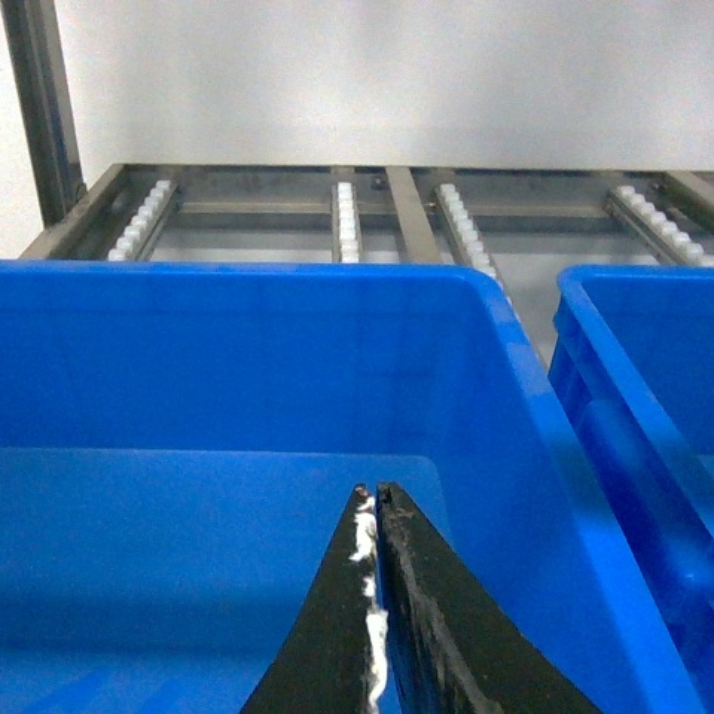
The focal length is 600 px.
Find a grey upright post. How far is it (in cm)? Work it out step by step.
Position in the image: (37, 104)
Edges: (22, 114), (71, 105)
Span in pixels = √((71 - 22)² + (114 - 105)²) = 50 px
True span ≈ 6.5 cm
Depth = focal length · true span / span in pixels = 600 · 6.5 / 50 = 78.0 cm
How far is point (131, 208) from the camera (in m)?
0.939
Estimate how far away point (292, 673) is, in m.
0.063
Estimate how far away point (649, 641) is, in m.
0.189
